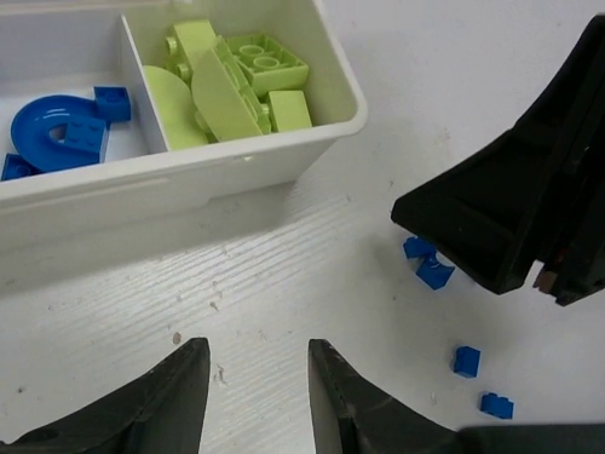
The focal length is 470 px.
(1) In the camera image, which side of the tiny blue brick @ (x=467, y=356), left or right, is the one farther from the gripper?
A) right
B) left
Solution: A) right
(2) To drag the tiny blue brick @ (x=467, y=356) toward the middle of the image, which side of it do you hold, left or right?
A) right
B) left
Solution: B) left
